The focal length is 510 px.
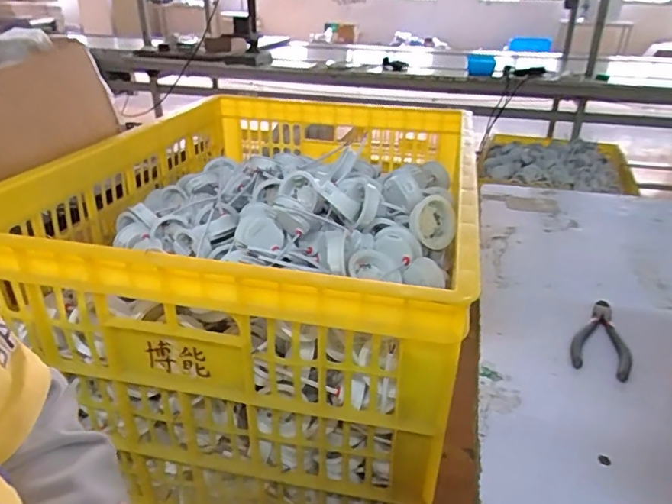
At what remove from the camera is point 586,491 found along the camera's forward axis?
0.351 meters

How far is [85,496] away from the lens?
0.935ft

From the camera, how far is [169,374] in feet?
1.965

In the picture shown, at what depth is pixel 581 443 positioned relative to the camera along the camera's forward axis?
385mm

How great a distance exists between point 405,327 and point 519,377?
0.362 ft

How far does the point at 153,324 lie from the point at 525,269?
0.450 m

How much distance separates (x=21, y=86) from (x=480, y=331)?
82.9 centimetres

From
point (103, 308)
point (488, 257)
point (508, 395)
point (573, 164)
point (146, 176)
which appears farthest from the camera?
point (573, 164)

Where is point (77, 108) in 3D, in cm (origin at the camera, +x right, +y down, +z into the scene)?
(-47.2, -26.1, 94.3)

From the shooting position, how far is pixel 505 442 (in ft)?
1.277

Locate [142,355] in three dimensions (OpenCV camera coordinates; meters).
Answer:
(-0.225, 0.121, 0.598)

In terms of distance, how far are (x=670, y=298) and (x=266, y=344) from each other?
1.504 feet

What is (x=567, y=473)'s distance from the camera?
1.191ft

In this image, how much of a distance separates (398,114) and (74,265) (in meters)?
0.836

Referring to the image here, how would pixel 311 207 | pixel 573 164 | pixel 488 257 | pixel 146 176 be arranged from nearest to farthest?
pixel 488 257 < pixel 311 207 < pixel 146 176 < pixel 573 164

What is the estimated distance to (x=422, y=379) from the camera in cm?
50.7

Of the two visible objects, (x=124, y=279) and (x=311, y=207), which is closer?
(x=124, y=279)

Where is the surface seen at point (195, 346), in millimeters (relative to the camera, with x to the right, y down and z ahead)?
(-156, 105, 569)

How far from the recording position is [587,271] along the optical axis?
632mm

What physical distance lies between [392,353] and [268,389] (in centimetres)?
15.9

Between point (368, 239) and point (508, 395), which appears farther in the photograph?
point (368, 239)

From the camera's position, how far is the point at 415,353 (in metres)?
0.496

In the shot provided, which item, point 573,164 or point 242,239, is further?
point 573,164
